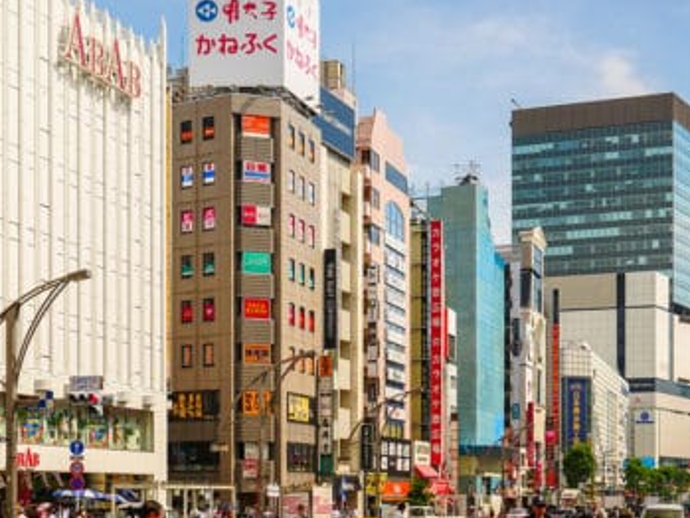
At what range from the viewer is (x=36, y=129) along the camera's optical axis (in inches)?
2866

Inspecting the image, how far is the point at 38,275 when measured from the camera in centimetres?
7199

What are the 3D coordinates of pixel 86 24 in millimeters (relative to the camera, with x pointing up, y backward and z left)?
(12319, -78092, 13624)

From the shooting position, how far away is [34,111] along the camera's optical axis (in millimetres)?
72621

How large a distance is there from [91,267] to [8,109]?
11.1 meters

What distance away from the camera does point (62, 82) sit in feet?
248

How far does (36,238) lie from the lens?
237 ft

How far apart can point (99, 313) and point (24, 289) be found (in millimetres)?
8776

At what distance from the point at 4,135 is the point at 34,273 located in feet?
22.5

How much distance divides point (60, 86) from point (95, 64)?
11.2ft

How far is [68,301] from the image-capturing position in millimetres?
75543

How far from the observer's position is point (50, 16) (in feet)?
244

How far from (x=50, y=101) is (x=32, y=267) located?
29.1ft

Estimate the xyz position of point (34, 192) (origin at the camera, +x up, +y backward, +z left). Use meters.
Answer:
(3.23, -72.24, 15.14)

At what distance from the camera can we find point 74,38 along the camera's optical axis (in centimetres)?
7614

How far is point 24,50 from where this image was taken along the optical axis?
71414 mm

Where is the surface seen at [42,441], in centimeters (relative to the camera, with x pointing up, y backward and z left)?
(-911, -7361, 1507)
